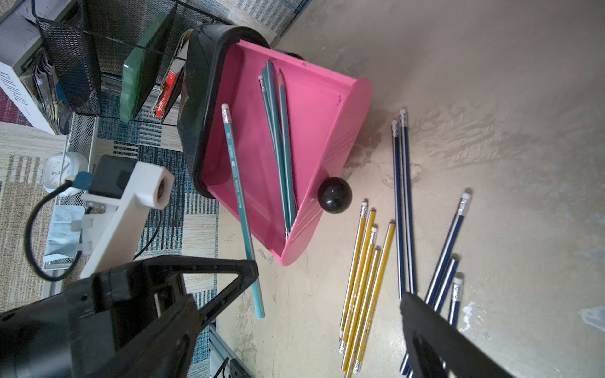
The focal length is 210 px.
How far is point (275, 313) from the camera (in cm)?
43.5
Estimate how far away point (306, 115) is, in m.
0.224
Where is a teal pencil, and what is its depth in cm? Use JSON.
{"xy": [280, 77], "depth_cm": 23.2}
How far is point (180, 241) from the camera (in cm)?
74.2
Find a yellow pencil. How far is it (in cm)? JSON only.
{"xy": [364, 203], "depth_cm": 27.9}
